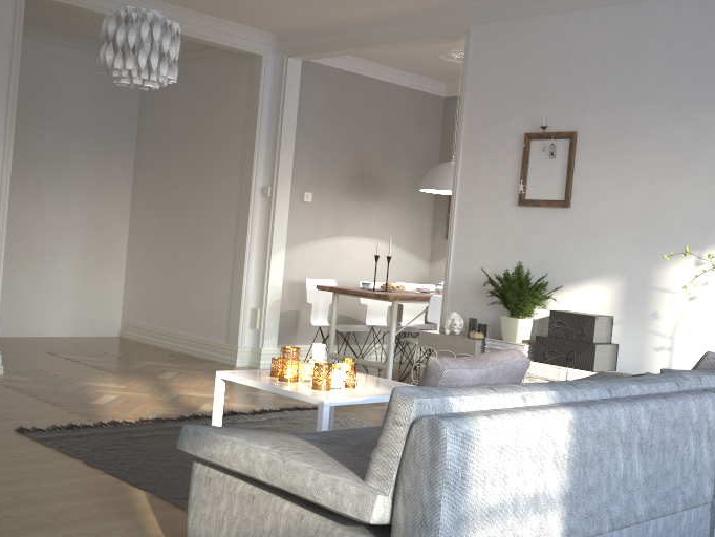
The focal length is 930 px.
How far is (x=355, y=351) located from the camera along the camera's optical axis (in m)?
8.74

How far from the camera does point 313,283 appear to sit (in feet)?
26.2

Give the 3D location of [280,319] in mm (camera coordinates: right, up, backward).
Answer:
(-668, -443, -8149)

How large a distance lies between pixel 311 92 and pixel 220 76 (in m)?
0.82

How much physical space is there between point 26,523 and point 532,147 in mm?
3794

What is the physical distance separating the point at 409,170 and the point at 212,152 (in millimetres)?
1959

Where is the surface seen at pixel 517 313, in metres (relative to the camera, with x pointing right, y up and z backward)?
(0.98, -0.27, -5.65)

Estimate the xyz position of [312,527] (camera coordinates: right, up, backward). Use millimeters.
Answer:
(-121, -706, -2549)

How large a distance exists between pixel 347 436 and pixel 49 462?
5.81ft

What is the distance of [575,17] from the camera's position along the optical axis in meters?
5.70

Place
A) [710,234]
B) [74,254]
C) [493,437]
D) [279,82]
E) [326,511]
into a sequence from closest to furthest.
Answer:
[493,437], [326,511], [710,234], [279,82], [74,254]

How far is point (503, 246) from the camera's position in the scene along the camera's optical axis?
603 cm

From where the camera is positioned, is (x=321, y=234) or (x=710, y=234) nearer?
(x=710, y=234)

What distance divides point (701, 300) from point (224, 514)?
126 inches

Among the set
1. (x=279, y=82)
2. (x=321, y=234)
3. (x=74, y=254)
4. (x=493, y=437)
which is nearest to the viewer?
(x=493, y=437)

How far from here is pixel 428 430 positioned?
226 centimetres

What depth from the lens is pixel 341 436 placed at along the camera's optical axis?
3.18 meters

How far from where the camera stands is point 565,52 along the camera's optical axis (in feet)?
18.8

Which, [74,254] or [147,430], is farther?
[74,254]

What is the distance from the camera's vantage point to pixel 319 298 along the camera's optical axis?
26.3 feet

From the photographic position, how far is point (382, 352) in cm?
898

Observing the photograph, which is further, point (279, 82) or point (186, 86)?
point (186, 86)

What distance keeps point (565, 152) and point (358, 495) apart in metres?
3.80
